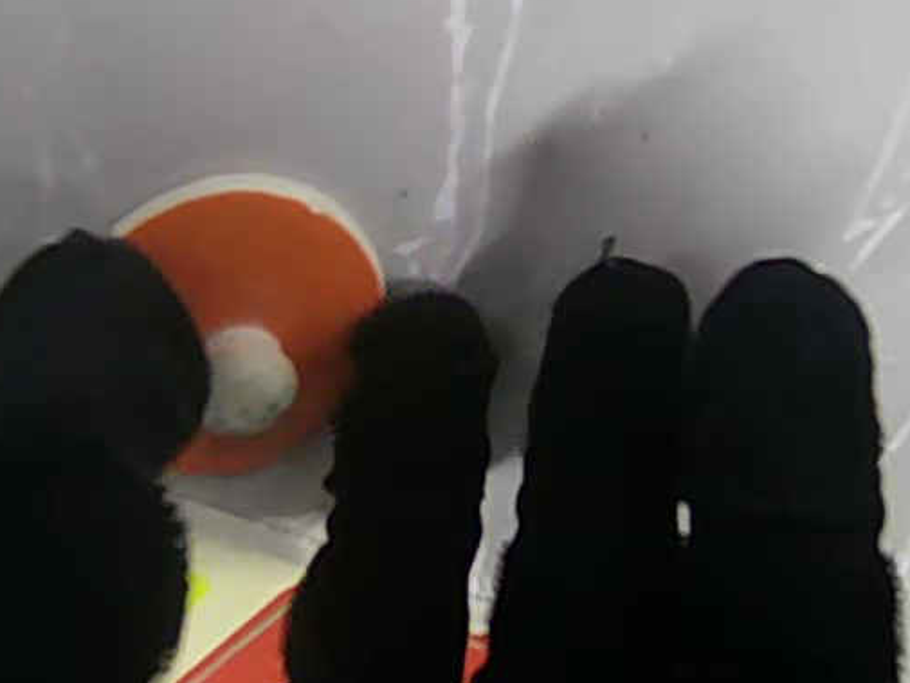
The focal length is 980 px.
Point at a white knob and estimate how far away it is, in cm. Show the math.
Pixel: (254, 377)
Edges: (250, 435), (253, 327)
Size in pixels = sqrt((253 - 250)**2 + (435 - 327)**2) = 108 px
True size ~ 1.3 cm
Depth = focal length * true size / size in pixels = 980 * 1.3 / 108 = 11.8 cm
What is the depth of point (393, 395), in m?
0.120
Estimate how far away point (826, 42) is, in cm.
10.8
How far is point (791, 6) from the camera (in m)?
0.105
